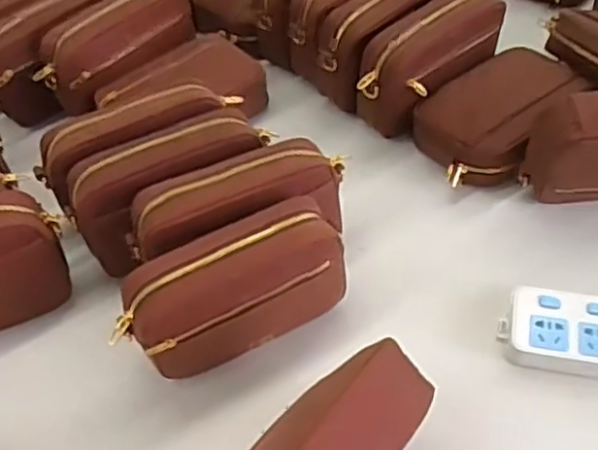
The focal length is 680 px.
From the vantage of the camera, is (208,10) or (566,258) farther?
(208,10)

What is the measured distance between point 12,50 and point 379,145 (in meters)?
0.431

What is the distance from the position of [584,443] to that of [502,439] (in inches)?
2.57

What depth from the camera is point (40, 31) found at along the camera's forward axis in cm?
79.7

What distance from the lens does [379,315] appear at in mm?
647

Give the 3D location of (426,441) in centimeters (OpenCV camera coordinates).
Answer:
(10.5, 17.8, 55.9)

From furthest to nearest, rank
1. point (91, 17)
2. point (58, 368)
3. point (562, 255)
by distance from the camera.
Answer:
point (91, 17), point (562, 255), point (58, 368)

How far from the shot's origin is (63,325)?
66.3 centimetres

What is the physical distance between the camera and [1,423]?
1.983ft

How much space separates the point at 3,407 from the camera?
61.3 cm

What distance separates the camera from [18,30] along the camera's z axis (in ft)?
2.591

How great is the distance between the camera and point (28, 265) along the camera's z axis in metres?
0.636

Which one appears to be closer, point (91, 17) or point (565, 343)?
point (565, 343)

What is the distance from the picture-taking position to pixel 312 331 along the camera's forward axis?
2.107 feet

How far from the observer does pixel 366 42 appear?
73.2cm

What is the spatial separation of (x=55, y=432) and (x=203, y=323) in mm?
169

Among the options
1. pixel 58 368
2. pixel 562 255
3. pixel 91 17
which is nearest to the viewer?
pixel 58 368

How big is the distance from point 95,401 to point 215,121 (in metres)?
0.284

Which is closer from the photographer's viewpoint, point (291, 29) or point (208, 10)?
point (291, 29)

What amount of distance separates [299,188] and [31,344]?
0.295m

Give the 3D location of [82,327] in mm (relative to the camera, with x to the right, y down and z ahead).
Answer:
(-208, 98, 658)

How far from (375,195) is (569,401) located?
0.286 metres

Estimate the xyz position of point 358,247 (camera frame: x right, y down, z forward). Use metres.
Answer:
(0.061, 0.023, 0.697)
